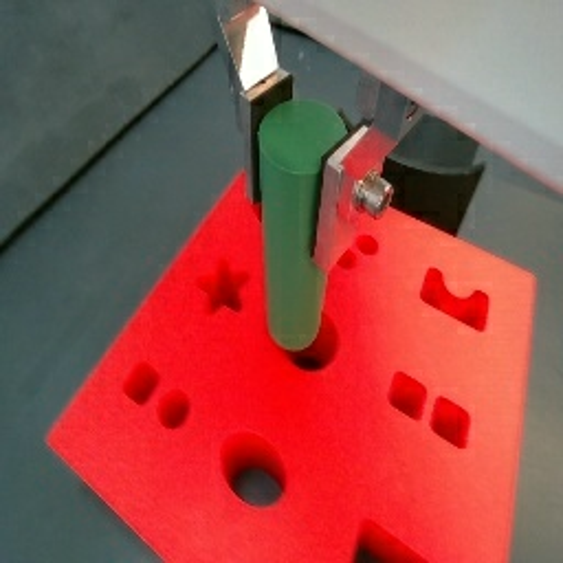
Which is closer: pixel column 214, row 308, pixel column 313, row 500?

Pixel column 313, row 500

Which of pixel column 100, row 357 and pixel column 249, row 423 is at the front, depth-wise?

Pixel column 249, row 423

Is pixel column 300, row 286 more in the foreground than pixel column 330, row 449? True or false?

True

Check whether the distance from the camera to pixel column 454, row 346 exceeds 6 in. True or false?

True

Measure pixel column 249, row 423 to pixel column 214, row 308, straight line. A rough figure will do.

Roughly 3 in

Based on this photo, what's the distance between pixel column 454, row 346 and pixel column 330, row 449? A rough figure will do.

Roughly 4 in

